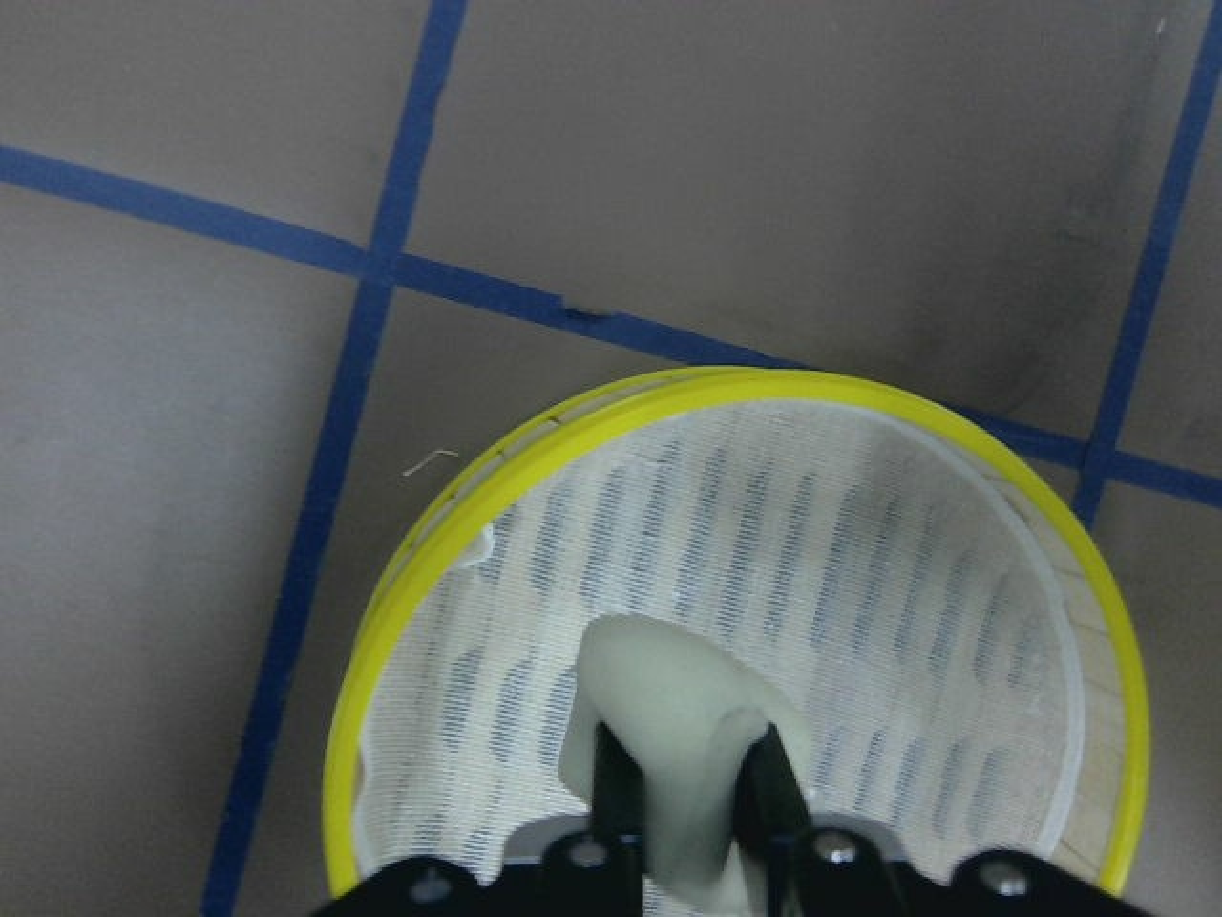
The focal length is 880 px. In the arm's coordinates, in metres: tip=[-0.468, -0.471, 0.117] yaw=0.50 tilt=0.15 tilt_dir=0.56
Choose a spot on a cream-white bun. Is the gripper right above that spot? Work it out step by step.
Cream-white bun: at (671, 736)
Where the gripper would land: (684, 778)
Error right in the image ≈ -0.006 m
Error up in the image ≈ 0.015 m
Image right, in the arm's axes = (cos(yaw), sin(yaw)) = (cos(0.50), sin(0.50)) = (0.878, 0.479)
Image up, in the arm's axes = (-sin(yaw), cos(yaw)) = (-0.479, 0.878)
Move = error right · image right + error up · image up = -0.006 · (0.878, 0.479) + 0.015 · (-0.479, 0.878) = (-0.012, 0.010) m
Goal = tip + move = (-0.468, -0.471) + (-0.012, 0.010) = (-0.480, -0.461) m
Length of the move = √((-0.012)² + 0.010²) = 0.016 m
Lined up (within 0.02 m)? 0.016 < 0.02, so yes
